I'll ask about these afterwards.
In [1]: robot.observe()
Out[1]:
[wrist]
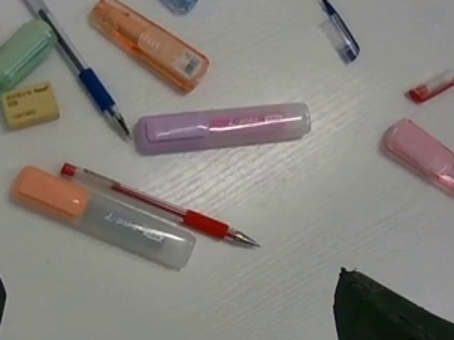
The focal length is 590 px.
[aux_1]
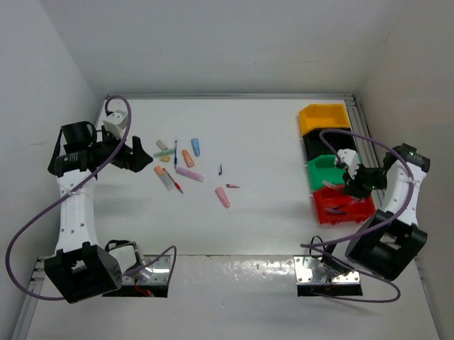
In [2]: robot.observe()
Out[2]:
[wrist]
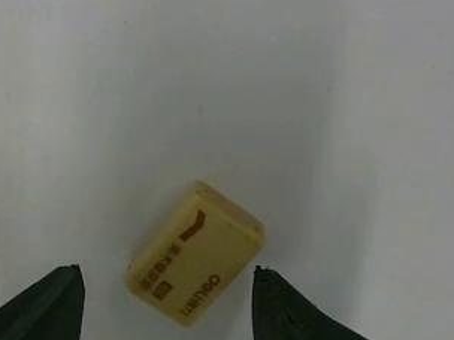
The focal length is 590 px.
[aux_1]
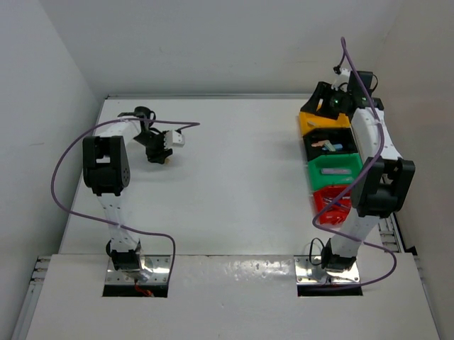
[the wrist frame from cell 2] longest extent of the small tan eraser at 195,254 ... 3.4 cm
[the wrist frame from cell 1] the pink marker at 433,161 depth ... 41.4 cm
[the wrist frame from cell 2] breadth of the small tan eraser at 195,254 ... 2.3 cm
